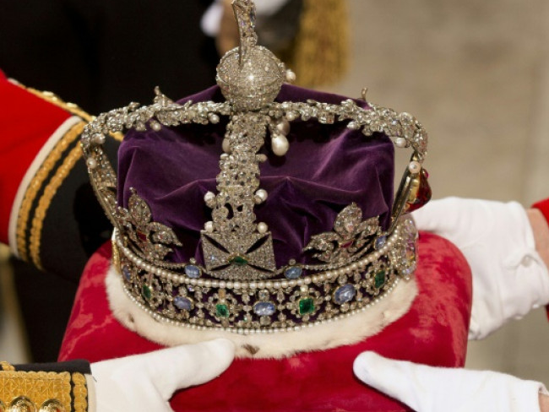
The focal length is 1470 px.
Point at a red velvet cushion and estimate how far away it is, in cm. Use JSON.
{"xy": [307, 369], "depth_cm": 106.1}
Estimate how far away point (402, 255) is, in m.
1.112
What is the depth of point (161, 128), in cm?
110.4
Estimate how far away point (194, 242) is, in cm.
105.4
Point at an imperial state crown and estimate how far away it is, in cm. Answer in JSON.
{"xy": [258, 204], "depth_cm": 103.3}
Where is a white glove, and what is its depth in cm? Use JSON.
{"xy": [448, 387], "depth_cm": 106.9}
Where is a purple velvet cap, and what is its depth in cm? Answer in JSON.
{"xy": [283, 178], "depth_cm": 103.0}
